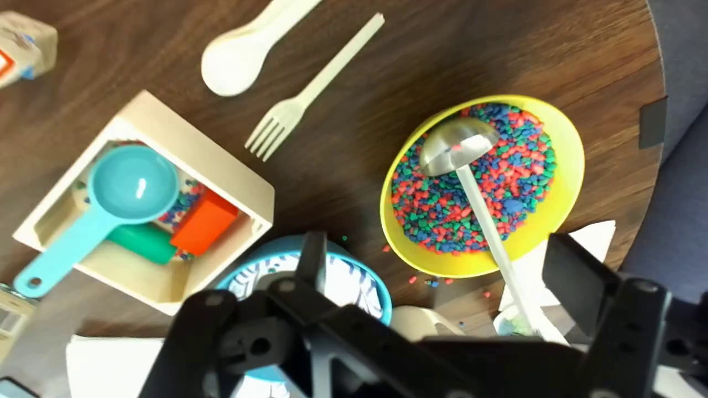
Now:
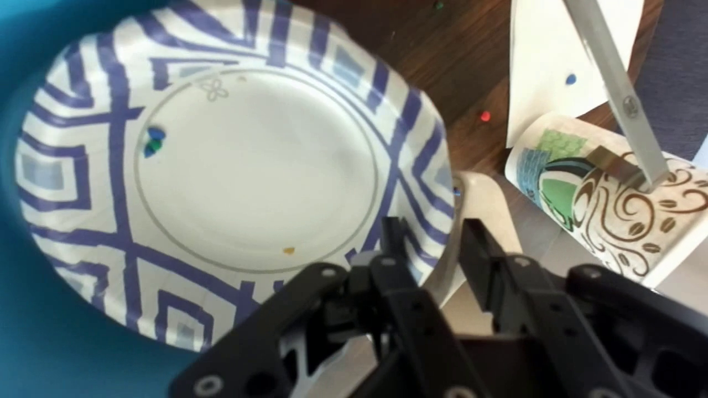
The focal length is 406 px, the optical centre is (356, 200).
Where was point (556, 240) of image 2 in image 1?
hidden
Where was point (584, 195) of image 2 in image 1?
hidden
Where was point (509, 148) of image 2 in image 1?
[501, 311]
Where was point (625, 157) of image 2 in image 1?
hidden
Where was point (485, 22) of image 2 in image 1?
hidden
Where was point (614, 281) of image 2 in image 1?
on the gripper
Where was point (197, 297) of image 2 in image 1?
hidden
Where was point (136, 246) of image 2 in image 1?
hidden
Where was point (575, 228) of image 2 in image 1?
hidden
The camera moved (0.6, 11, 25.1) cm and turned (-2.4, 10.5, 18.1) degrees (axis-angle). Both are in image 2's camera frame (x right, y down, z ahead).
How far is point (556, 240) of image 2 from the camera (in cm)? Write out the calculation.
Same point in image 1: hidden, so can't triangulate
Depth by eye: about 39.9 cm
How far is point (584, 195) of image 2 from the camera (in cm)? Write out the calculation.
Same point in image 1: hidden, so can't triangulate
Depth by eye: about 24.7 cm
